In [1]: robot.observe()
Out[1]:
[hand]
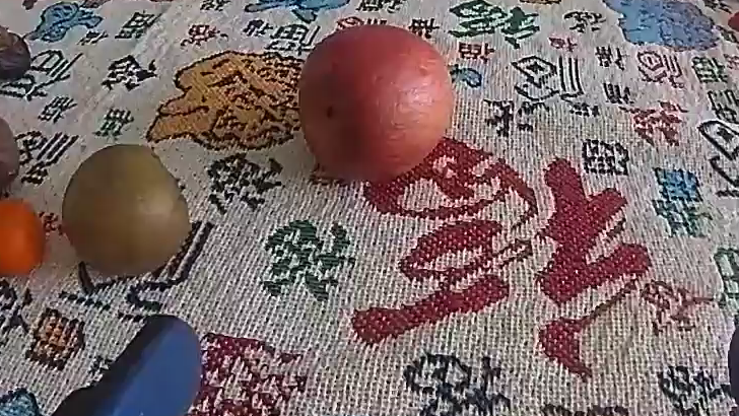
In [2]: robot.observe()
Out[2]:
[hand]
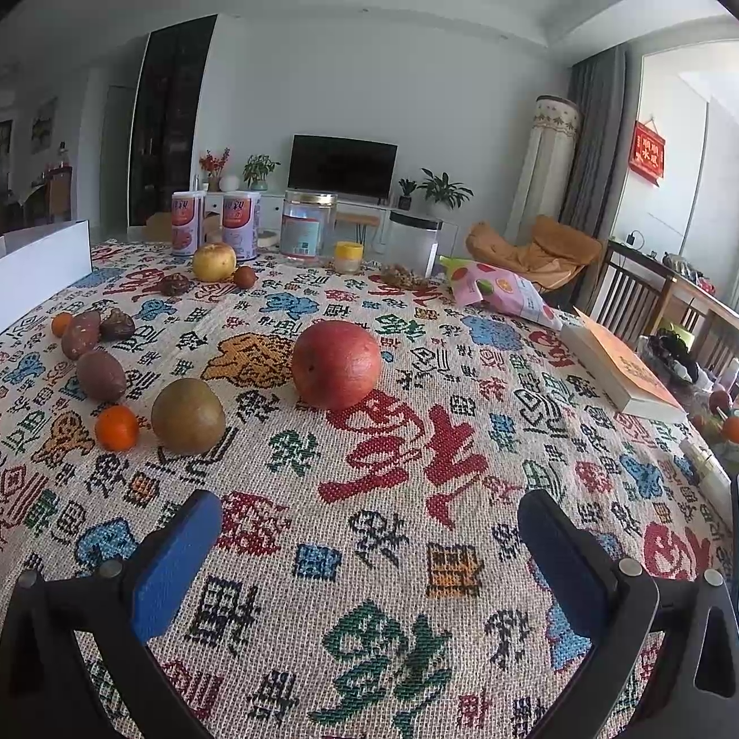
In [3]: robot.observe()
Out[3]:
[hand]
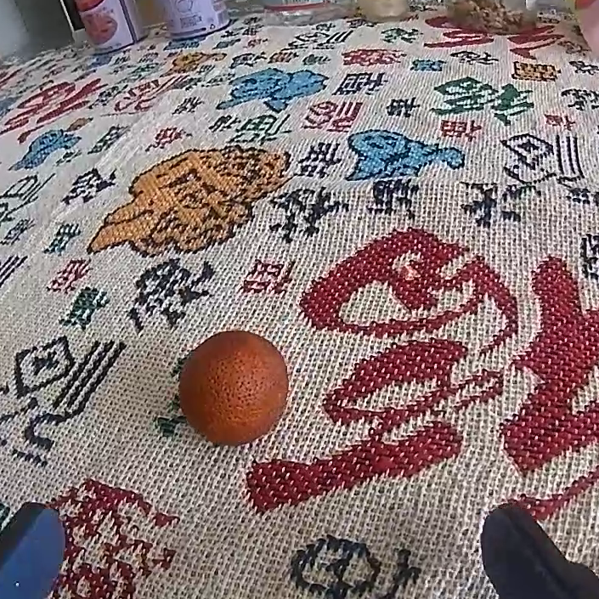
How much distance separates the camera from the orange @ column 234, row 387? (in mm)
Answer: 137 millimetres
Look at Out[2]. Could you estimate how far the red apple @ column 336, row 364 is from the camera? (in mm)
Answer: 227 millimetres
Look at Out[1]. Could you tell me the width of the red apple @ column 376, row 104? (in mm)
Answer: 65 millimetres
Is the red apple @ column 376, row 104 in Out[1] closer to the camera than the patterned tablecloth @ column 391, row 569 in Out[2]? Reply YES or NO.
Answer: NO
